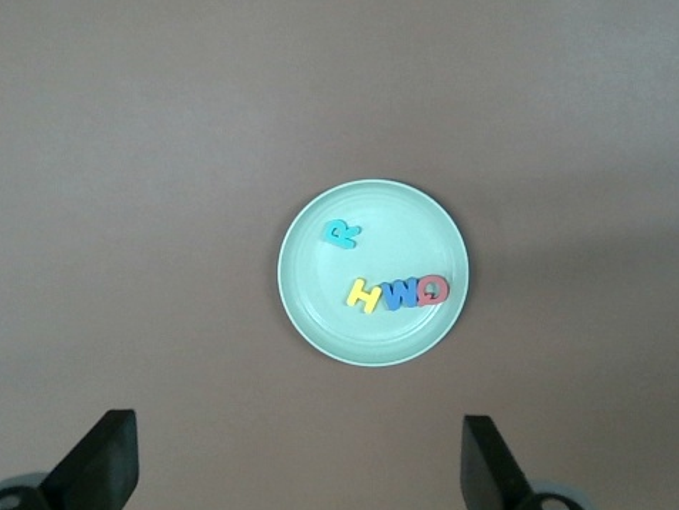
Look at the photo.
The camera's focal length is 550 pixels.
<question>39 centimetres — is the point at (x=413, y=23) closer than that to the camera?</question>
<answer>No.</answer>
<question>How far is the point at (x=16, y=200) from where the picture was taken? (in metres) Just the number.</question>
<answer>0.609</answer>
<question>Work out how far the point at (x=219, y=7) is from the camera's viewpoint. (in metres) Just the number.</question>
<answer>0.566</answer>
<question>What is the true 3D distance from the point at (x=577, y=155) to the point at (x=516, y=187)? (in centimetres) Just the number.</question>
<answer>7.1</answer>
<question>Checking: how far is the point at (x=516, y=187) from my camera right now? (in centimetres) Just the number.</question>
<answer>58.3</answer>
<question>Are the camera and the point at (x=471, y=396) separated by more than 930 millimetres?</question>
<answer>No.</answer>
